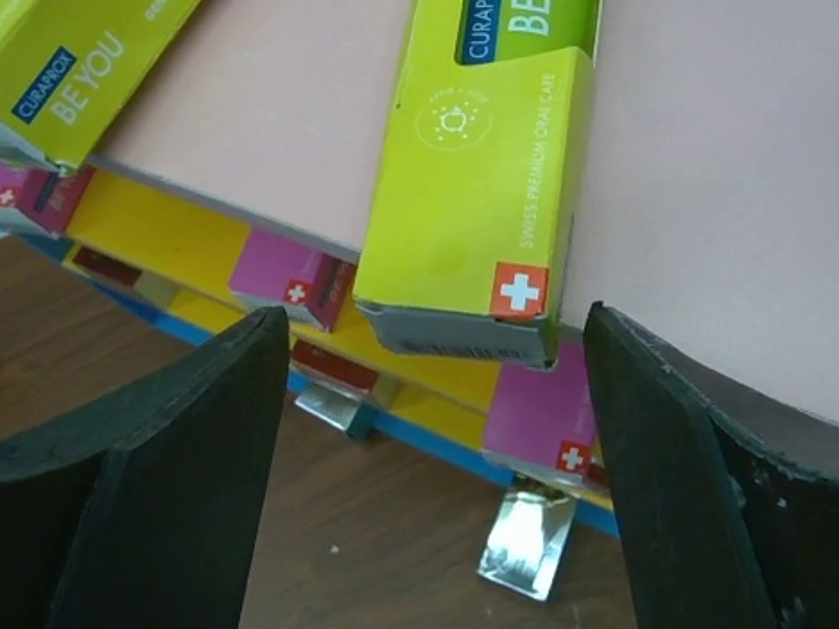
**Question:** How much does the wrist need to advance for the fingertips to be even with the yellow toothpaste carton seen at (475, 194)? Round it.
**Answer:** about 0.01m

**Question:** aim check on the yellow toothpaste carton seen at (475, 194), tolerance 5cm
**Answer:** yes

